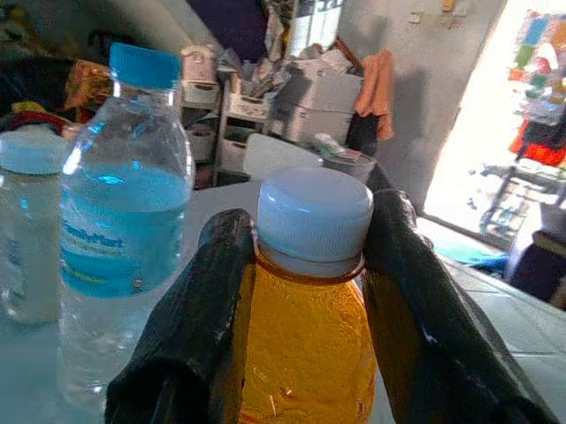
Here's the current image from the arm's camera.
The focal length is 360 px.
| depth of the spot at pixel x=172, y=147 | 172 millimetres |
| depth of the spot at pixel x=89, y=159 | 168 millimetres |
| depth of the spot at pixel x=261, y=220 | 88 millimetres |
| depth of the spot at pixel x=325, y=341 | 94 millimetres |
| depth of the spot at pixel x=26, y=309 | 255 millimetres |
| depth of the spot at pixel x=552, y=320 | 470 millimetres |
